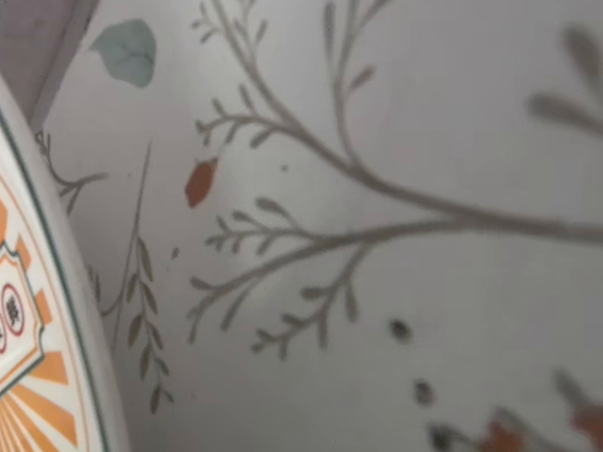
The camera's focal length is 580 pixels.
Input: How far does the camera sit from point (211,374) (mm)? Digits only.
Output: 92
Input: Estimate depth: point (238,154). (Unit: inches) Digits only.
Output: 3.4
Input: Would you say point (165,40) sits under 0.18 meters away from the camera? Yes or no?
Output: yes
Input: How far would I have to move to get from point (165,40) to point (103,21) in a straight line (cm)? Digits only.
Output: 2.8
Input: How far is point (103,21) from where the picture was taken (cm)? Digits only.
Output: 11.9
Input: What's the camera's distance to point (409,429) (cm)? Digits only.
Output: 6.6
